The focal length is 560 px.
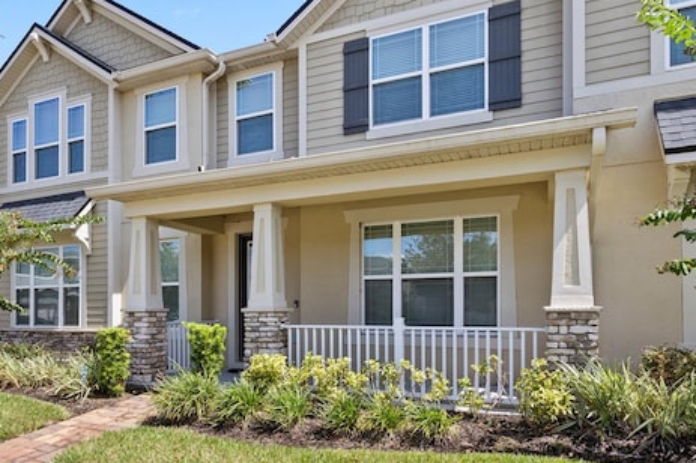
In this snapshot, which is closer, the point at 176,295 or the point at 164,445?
the point at 164,445

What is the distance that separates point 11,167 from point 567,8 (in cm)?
1254

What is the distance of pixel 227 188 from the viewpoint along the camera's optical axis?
28.3ft

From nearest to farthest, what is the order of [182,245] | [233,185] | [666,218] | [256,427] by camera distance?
[666,218] < [256,427] < [233,185] < [182,245]

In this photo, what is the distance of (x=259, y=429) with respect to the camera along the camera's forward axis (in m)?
6.63

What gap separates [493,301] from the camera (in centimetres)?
868

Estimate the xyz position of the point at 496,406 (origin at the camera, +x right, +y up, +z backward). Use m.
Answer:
(1.84, -2.17, -7.15)

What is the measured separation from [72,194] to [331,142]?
6258 millimetres

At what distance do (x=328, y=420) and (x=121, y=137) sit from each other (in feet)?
27.4

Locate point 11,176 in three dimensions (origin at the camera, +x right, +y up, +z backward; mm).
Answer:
(-8150, 1330, -13175)

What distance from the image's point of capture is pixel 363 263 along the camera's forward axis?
9.65 m

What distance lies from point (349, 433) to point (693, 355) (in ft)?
12.8

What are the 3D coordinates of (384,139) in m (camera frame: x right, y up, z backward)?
(0.59, 1.54, -9.29)

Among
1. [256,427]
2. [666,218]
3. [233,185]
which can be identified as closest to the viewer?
[666,218]

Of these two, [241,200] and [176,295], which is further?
[176,295]

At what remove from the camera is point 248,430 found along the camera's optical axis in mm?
6583

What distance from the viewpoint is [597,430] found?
18.9 feet

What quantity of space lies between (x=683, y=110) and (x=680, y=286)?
222 centimetres

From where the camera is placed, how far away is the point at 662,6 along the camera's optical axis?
504 cm

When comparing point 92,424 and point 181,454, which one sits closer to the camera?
point 181,454

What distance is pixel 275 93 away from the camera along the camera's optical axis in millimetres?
10657

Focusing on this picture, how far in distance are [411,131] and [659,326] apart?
442 cm

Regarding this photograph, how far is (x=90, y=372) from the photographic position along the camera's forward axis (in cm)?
856
